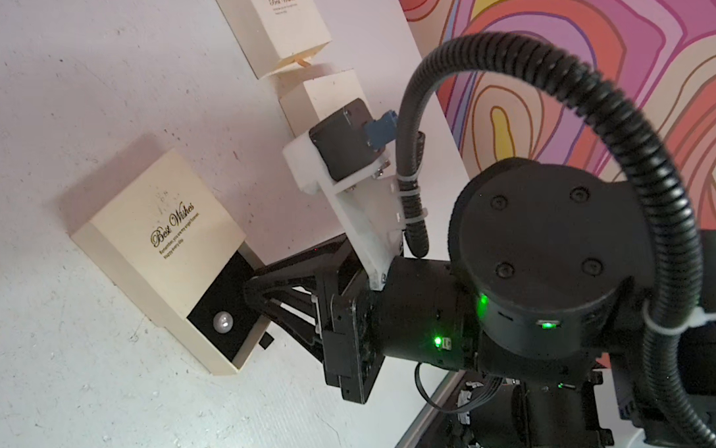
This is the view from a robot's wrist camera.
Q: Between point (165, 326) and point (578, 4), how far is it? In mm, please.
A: 634 mm
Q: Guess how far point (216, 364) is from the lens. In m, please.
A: 0.283 m
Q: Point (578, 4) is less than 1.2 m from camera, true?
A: Yes
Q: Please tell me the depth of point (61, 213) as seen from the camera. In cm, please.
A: 25.0 cm
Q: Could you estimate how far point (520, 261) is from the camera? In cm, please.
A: 17.8 cm
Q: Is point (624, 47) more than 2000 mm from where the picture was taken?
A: No
